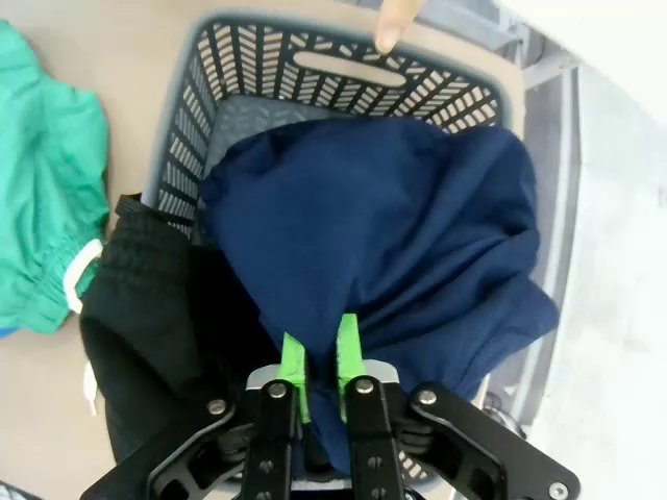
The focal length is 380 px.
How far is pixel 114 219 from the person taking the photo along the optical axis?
0.992 feet

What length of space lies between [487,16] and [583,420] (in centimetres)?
167.4

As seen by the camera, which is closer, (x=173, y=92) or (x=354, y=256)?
(x=354, y=256)

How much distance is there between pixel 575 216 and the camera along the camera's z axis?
1.39 m

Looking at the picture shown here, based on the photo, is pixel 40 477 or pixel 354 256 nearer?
pixel 354 256

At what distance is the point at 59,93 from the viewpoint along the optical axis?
0.25 meters

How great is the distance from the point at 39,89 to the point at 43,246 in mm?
142

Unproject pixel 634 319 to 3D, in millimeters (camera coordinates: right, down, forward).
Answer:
(1045, 205, 1011)

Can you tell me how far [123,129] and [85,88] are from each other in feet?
0.22

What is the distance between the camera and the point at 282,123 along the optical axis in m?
0.32

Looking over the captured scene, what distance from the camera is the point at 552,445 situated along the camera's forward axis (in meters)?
1.22

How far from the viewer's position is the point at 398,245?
15.7 centimetres

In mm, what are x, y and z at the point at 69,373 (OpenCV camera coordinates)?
(-257, 111, 297)

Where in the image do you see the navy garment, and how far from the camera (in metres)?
(395, 239), 0.156 metres

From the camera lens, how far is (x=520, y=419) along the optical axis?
4.679 ft

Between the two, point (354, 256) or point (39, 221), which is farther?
point (39, 221)

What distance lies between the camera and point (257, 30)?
0.21m

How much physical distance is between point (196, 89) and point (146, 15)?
0.17 meters
